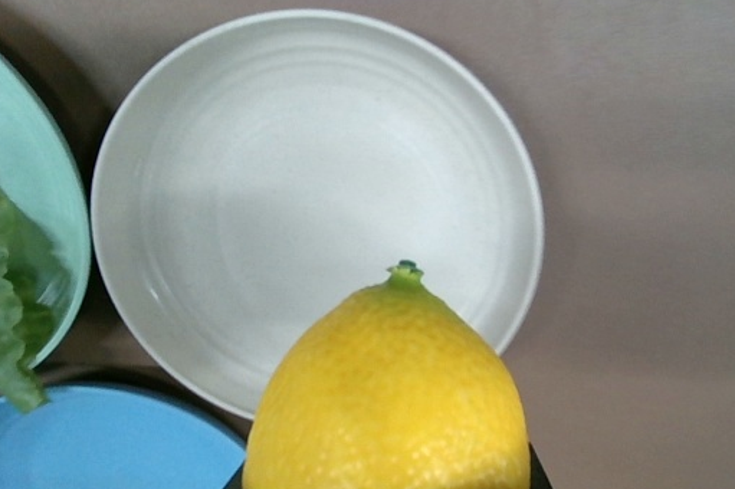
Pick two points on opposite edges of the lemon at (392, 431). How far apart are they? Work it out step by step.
Actual span ≈ 6.1 cm
Edges: (250, 431), (525, 431)
Span in pixels = 525 - 250 = 275 px
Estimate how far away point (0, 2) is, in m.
0.245
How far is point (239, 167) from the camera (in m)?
0.269
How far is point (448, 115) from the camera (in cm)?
25.9
